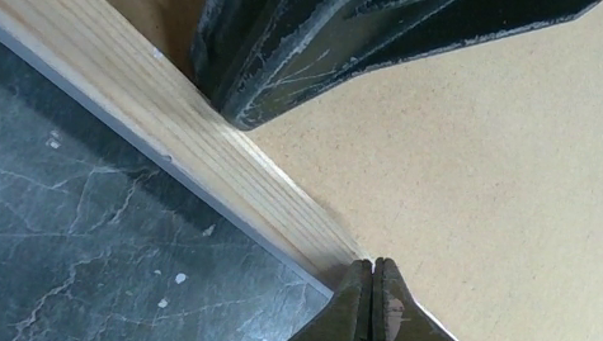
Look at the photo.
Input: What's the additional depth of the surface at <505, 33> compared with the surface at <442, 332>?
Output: Approx. 20 millimeters
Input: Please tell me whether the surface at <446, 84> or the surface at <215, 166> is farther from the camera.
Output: The surface at <446, 84>
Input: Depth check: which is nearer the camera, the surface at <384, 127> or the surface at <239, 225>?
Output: The surface at <239, 225>
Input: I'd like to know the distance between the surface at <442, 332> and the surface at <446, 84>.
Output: Approx. 105 millimeters
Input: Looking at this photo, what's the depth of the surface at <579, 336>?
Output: Approx. 287 millimeters
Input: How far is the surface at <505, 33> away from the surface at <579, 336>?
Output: Approx. 244 millimeters
